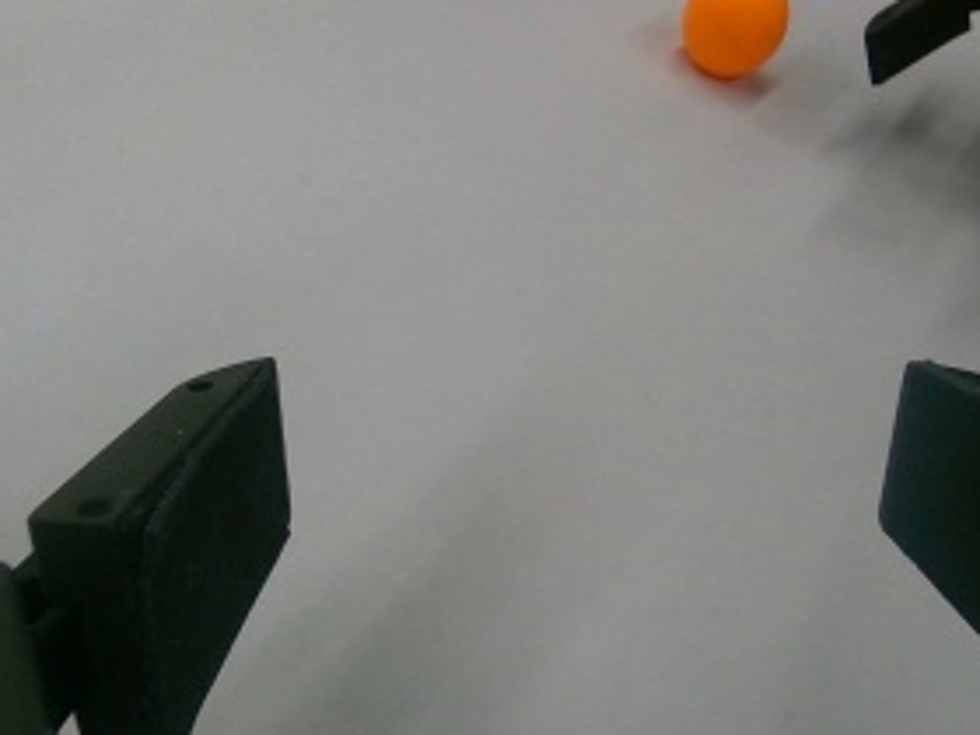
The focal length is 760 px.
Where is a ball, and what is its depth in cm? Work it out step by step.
Position in the image: (733, 22)
Opposite edges: (684, 28), (785, 28)
Apparent size = 785 − 684 = 101 px
Real size ≈ 3.8 cm
Depth = focal length × real size ÷ apparent size = 760 × 3.8 ÷ 101 = 28.6 cm
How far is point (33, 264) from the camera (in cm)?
18.4
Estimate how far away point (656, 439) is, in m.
0.194
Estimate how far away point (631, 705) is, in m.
0.153
